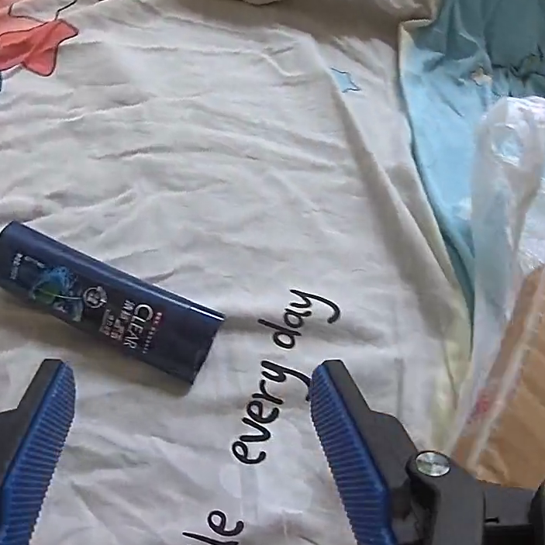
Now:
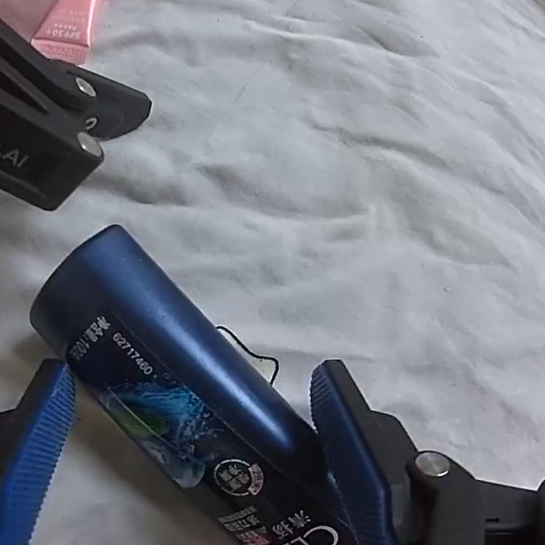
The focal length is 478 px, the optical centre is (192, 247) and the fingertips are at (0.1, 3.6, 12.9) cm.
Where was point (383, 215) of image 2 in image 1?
[141, 185]
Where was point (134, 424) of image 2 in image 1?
[46, 297]
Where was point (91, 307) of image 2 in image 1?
[12, 252]
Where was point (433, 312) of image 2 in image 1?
[185, 218]
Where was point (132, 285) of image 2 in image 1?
[26, 238]
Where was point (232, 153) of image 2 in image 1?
[61, 185]
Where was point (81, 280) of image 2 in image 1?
[3, 247]
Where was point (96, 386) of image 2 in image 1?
[25, 288]
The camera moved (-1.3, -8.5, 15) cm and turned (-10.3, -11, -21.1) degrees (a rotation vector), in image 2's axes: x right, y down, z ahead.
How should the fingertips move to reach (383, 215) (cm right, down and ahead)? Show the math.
In image 1: (141, 185)
Lens distortion: noticeable, but triangulation still works here
Without the rotation = (141, 185) rotated by (10.3, 11, 21.1) degrees = (274, 98)
Disparity in y = 98 - 215 = -117 px
Pixels from centre = 98 - 247 = -149 px
Depth = (focal length · move down - pixels from centre · move ahead) / disparity = (478 · (-8.5) - (-149) · 15) / (-117) = (-4063 - (-2235)) / (-117) = -1828 / (-117) = 15.6 cm
Right of the camera ≈ 6.6 cm
Down from the camera ≈ -1.1 cm
Offset = (right, down, depth) - fingertips = (6.6, -1.1, 15.6) - (0.1, 3.6, 12.9) = (6.5, -4.7, 2.7) cm
Would closing now pinch that exact spot? no
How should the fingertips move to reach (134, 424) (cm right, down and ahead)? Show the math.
In image 1: (46, 297)
Lens distortion: small
Without the rotation = (46, 297) rotated by (10.3, 11, 21.1) degrees = (147, 175)
Disparity in y = 175 - 424 = -249 px
Pixels from centre = 175 - 247 = -72 px
Depth = (focal length · move down - pixels from centre · move ahead) / disparity = (478 · (-8.5) - (-72) · 15) / (-249) = (-4063 - (-1080)) / (-249) = -2983 / (-249) = 12.0 cm
Right of the camera ≈ -1.5 cm
Down from the camera ≈ 4.7 cm
Offset = (right, down, depth) - fingertips = (-1.5, 4.7, 12.0) - (0.1, 3.6, 12.9) = (-1.6, 1.1, -0.9) cm
Would closing now pinch that exact spot? yes
